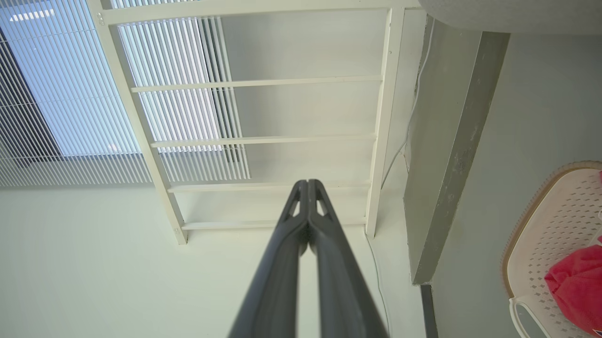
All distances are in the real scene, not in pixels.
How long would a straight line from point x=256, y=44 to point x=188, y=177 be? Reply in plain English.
They're about 63.3 centimetres apart.

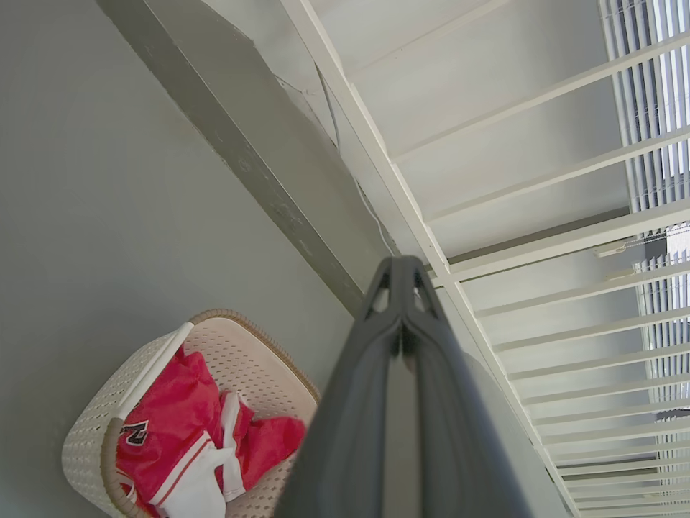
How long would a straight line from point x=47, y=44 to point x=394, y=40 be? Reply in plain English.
They're about 63.9 centimetres apart.

